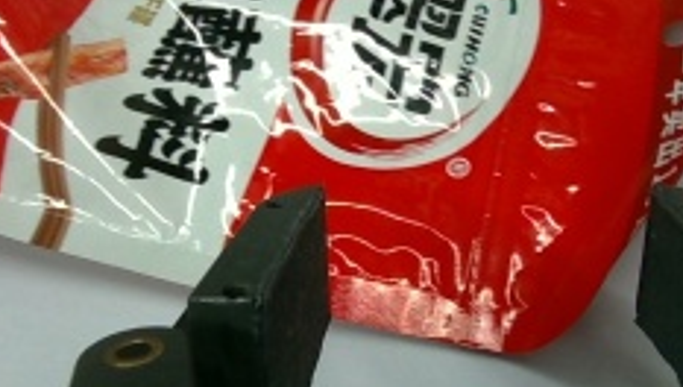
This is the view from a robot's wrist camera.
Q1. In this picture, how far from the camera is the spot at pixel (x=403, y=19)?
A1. 16.3 centimetres

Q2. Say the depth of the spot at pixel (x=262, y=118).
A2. 16.0 centimetres

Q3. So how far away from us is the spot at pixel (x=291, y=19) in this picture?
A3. 17.1 centimetres

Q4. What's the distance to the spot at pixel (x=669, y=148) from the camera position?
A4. 12.4 centimetres

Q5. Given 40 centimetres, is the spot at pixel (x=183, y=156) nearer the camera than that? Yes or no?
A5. yes

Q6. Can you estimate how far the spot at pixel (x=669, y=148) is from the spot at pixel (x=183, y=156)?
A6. 11.1 centimetres

